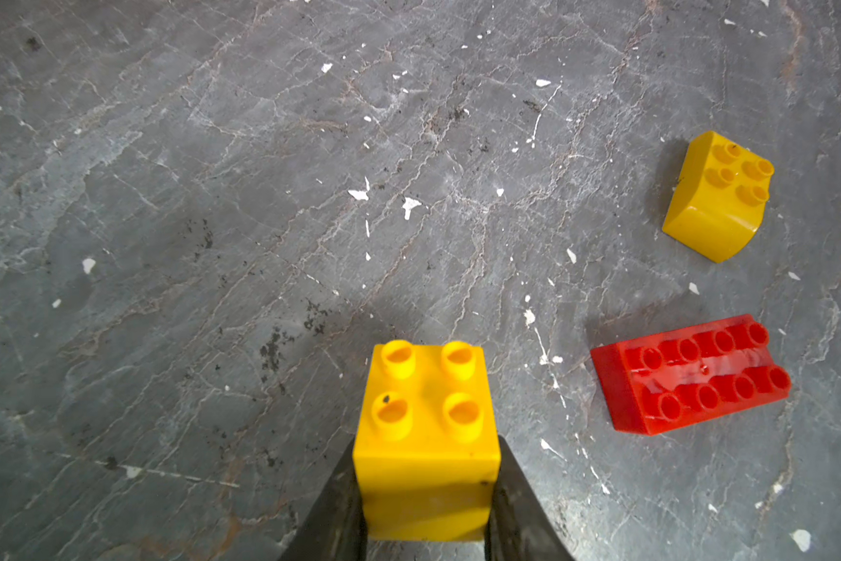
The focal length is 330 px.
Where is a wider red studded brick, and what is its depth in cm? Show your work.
Pixel: (689, 375)
Edge pixels: (605, 396), (769, 354)
Size in pixels = √((769 − 605)² + (396 − 354)²) = 169 px
Physical size ≈ 6.5 cm
Distance from the camera = focal length × physical size ÷ size in pixels = 330 × 6.5 ÷ 169 = 12.7 cm
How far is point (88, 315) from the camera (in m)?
0.121
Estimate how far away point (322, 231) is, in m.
0.143
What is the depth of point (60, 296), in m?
0.122
